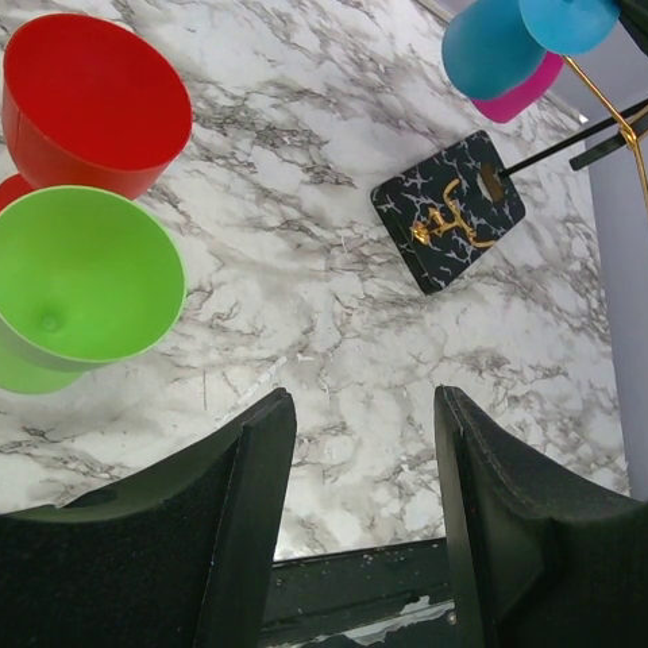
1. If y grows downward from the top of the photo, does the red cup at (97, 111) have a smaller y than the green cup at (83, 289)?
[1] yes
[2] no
1
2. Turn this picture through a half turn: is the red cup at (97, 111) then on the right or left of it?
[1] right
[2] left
1
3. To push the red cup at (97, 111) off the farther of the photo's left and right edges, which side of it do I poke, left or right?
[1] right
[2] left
2
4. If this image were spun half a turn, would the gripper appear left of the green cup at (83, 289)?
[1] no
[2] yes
2
